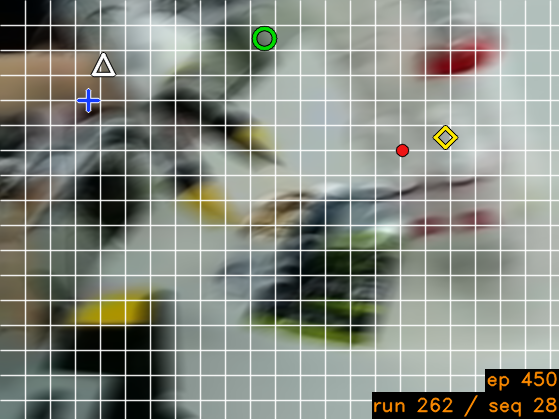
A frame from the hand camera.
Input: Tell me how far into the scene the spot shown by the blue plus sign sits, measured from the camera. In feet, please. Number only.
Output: 1.1
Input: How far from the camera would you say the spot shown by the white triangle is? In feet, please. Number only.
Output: 1.0
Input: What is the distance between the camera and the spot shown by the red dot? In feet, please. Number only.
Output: 0.6
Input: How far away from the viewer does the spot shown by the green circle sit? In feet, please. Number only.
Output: 9.5
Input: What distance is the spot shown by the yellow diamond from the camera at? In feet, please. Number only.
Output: 0.6
